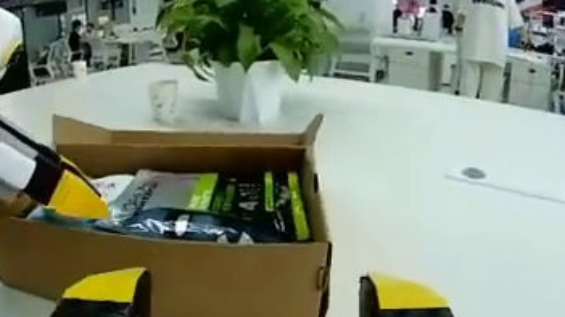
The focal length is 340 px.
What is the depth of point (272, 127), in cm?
67.4
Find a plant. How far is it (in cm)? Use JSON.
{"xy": [242, 21], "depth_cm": 62.0}
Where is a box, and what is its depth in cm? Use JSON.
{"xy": [210, 287], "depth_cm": 19.7}
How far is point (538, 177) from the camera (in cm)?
39.2
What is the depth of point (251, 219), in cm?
24.9
